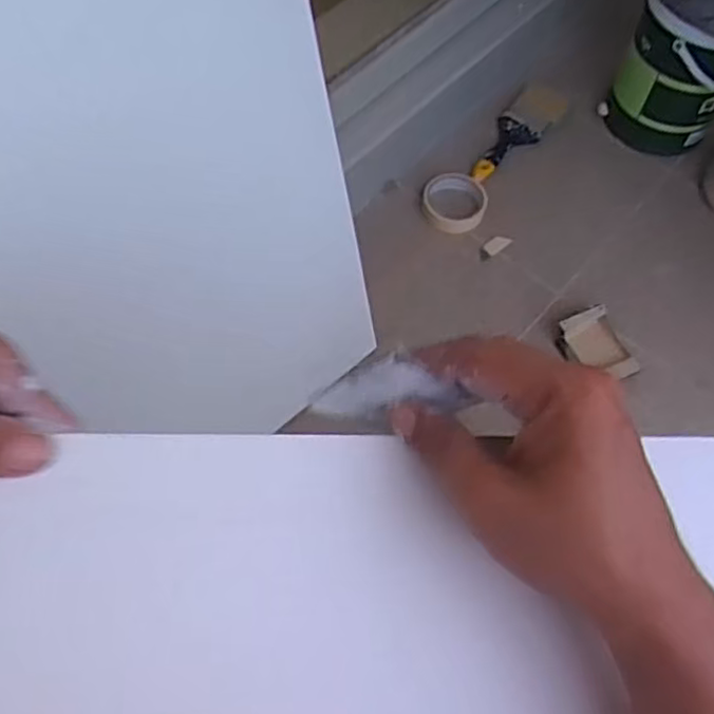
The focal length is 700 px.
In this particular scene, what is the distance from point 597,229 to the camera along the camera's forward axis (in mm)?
1036

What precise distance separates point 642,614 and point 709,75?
0.955 meters

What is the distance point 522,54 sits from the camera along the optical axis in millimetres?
1089

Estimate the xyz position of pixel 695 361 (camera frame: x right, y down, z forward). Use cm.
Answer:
(45.9, 0.6, 95.2)

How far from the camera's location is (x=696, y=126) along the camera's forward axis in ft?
3.508

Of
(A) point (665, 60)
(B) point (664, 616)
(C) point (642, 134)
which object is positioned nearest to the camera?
(B) point (664, 616)

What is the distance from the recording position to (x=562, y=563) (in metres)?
0.259

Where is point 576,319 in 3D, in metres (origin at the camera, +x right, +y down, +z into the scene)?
(0.288, -0.049, 0.923)

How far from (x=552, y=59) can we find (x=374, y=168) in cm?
36.4

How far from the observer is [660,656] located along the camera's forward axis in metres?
0.253

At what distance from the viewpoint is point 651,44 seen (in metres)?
0.993

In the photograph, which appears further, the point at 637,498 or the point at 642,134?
the point at 642,134

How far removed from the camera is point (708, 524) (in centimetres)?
46.0

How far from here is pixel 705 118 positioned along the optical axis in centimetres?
106.6

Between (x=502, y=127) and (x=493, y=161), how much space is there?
2.94 inches

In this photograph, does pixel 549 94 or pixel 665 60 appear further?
pixel 549 94

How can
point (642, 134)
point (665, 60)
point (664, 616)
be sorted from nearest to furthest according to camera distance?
point (664, 616) < point (665, 60) < point (642, 134)

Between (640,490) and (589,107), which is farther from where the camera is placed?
(589,107)

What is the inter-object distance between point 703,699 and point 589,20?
1050 millimetres

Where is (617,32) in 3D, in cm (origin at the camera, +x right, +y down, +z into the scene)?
(39.0, -48.7, 105.3)

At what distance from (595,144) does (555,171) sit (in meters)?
0.074

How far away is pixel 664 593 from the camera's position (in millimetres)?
249

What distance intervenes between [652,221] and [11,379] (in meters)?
0.980
